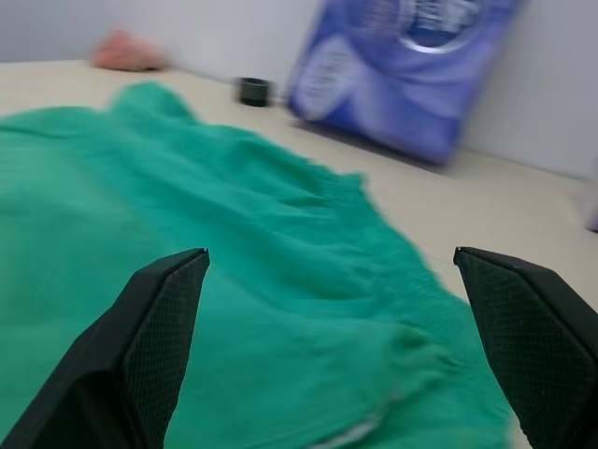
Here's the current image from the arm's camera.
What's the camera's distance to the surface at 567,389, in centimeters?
That's 6.2 centimeters.

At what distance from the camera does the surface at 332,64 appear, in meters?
Maybe 0.501 meters.

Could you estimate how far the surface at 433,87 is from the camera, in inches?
Approximately 18.0 inches.

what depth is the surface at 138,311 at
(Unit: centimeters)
Maybe 6.7 centimeters.

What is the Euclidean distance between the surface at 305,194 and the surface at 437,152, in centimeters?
About 23.0 centimeters, straight-line.

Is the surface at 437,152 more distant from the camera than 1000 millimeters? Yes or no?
no

